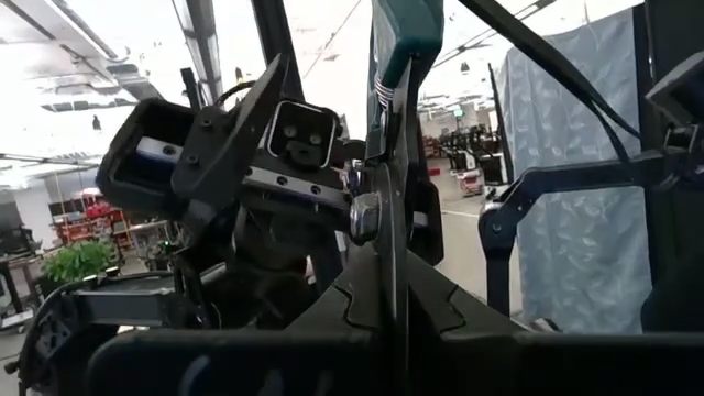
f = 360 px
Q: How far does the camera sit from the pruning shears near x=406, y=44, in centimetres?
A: 9.1 cm
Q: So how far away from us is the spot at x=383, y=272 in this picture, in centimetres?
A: 8.3 cm
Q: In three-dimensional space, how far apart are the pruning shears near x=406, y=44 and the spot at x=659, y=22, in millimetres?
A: 1826 mm
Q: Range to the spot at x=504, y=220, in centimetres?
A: 53.9 cm
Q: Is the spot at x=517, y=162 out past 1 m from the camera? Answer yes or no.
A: Yes
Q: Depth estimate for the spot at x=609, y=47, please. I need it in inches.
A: 58.7 in
